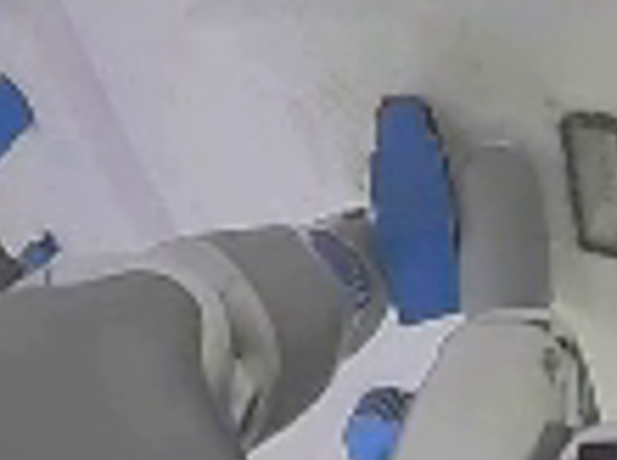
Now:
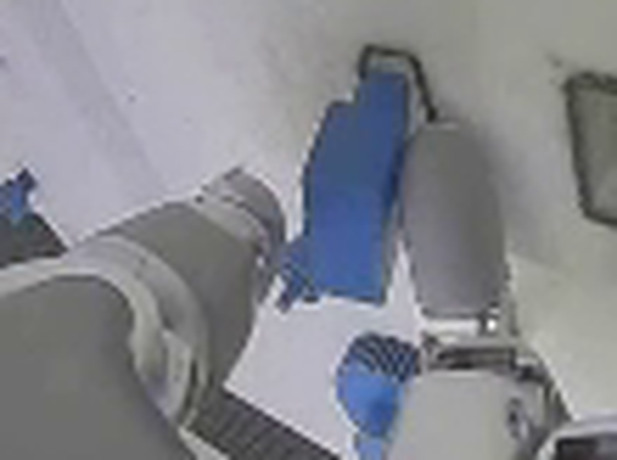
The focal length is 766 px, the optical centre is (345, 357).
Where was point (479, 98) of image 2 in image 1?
[485, 141]
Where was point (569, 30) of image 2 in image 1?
[563, 75]
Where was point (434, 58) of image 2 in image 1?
[444, 107]
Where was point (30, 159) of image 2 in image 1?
[54, 223]
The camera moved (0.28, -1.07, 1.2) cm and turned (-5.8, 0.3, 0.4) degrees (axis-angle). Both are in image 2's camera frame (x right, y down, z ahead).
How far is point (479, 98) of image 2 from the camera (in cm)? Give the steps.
In image 1: (485, 141)
Lens distortion: too large to triangulate
Estimated depth ≈ 11.2 cm
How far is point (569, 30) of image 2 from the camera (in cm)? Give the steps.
In image 1: (563, 75)
Lens distortion: too large to triangulate
Estimated depth ≈ 9.3 cm
